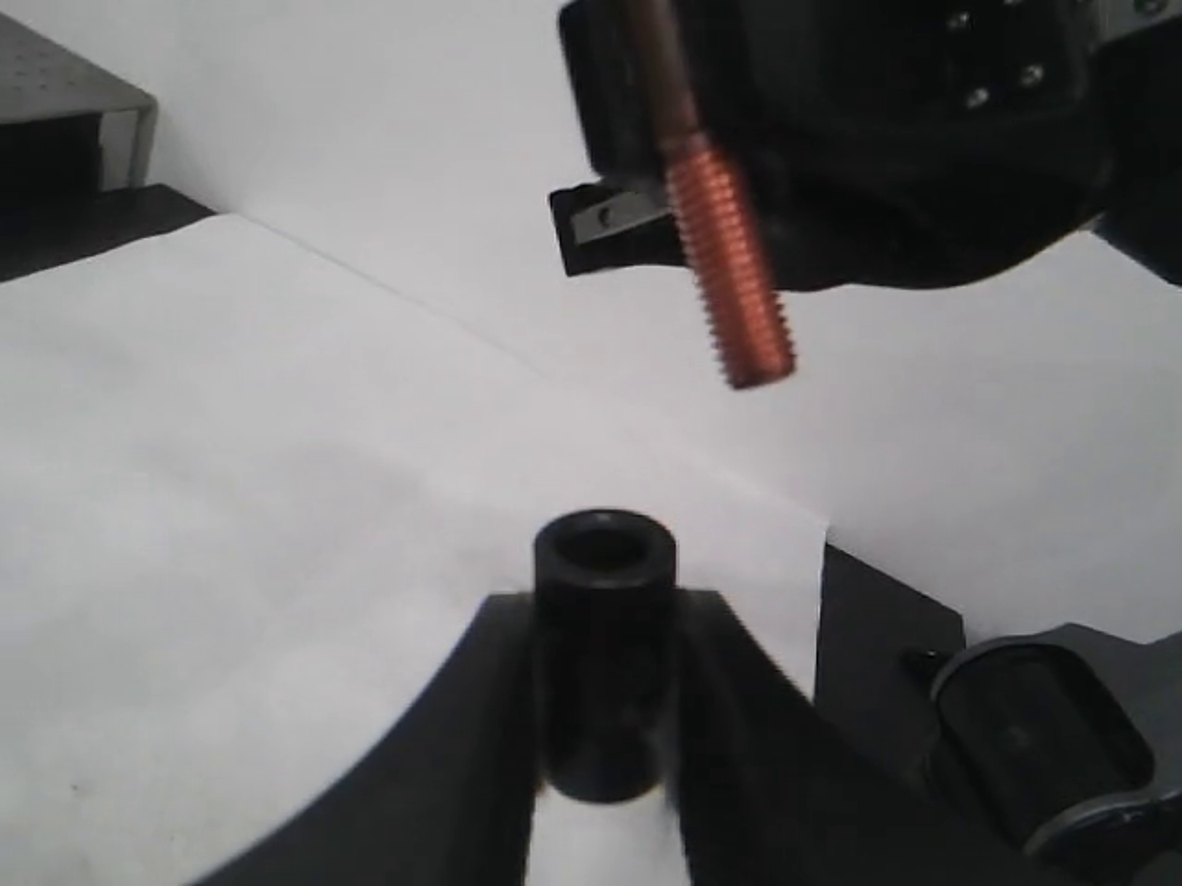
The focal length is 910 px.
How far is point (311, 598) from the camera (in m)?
0.485
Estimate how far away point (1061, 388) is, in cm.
62.4
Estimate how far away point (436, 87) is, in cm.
65.6
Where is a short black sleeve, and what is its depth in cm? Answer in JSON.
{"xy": [606, 650], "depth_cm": 10.2}
